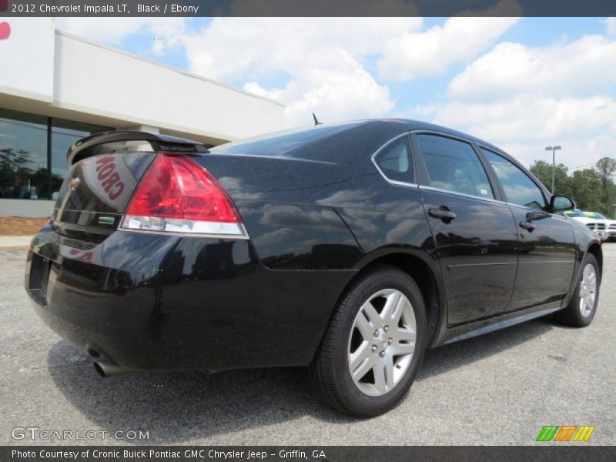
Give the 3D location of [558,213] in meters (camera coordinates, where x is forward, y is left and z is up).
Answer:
(4.01, -2.19, 0.15)

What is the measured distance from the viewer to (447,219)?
103 inches

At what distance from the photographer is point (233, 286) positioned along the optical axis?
1793 millimetres

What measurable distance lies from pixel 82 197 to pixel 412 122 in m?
1.94

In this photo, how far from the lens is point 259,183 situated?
1.95m

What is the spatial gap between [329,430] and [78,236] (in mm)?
1429

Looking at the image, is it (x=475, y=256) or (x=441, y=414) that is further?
(x=475, y=256)

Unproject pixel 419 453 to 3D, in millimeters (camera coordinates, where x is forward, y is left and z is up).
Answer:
(1919, -466, -934)

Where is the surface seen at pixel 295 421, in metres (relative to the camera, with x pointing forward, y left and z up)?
(2.15, 0.06, -0.90)

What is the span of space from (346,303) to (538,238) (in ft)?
6.79

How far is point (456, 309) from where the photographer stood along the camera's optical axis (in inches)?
105

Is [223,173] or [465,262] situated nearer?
[223,173]

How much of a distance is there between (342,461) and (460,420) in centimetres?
72

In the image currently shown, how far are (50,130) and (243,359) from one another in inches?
648

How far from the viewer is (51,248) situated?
7.13 ft

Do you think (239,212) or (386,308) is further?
(386,308)

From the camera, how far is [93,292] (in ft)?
5.76

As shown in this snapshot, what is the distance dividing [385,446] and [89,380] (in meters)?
1.66

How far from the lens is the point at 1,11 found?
40.7 ft

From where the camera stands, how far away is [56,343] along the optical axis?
3.20m

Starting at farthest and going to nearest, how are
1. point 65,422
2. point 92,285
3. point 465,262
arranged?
point 465,262 → point 65,422 → point 92,285

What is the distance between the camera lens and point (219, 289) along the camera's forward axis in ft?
5.80

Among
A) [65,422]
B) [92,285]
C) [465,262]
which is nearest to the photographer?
[92,285]
